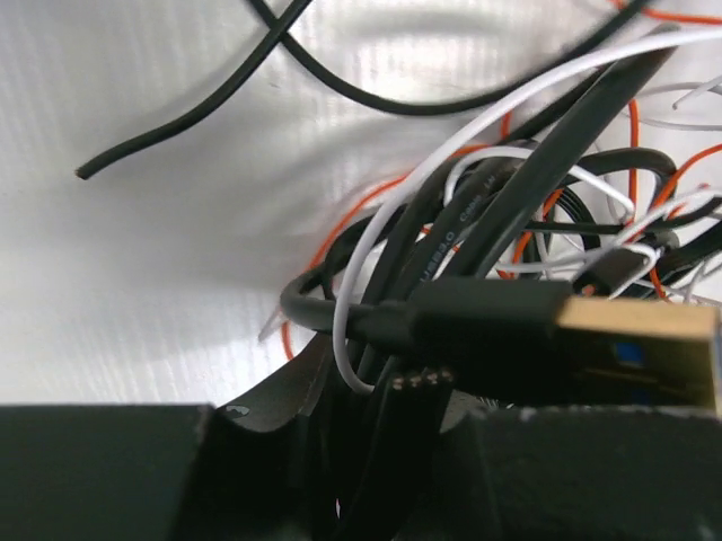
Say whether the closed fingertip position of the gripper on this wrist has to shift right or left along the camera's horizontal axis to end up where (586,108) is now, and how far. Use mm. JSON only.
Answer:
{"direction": "right", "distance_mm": 46}

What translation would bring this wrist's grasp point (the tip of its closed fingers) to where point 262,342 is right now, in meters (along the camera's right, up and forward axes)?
(-0.034, -0.005, 0.006)

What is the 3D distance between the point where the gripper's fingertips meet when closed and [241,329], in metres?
0.04

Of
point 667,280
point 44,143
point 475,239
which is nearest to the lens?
point 475,239

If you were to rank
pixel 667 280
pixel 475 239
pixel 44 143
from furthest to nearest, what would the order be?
pixel 667 280 > pixel 44 143 > pixel 475 239

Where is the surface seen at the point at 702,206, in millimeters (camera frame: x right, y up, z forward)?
(139, 29, 180)

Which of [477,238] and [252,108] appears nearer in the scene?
[477,238]

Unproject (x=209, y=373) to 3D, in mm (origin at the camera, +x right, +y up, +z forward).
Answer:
(-54, -34, 154)

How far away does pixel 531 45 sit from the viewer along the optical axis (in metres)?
0.14

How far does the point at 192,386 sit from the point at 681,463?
0.493ft

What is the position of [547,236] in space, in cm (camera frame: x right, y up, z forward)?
(6.8, 1.5, 16.4)

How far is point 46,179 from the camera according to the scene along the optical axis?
4.34 inches

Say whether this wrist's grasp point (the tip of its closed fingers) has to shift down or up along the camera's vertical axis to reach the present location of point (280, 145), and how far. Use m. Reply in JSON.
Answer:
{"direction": "up", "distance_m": 0.054}

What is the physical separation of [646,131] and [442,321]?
15.5cm

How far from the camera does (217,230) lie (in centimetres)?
13.1

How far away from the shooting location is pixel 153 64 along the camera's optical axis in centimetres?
10.6

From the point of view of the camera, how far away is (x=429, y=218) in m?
0.11

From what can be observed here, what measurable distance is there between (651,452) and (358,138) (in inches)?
4.56

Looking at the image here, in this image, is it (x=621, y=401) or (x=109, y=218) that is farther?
(x=109, y=218)

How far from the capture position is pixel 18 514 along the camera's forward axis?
0.097ft

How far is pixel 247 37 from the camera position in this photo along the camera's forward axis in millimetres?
110

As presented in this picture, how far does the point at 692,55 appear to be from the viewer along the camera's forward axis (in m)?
0.16

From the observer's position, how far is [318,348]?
0.11 metres

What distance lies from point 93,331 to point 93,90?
0.229 feet

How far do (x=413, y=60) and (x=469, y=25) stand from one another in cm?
1.9

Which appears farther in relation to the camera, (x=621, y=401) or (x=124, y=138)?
(x=124, y=138)
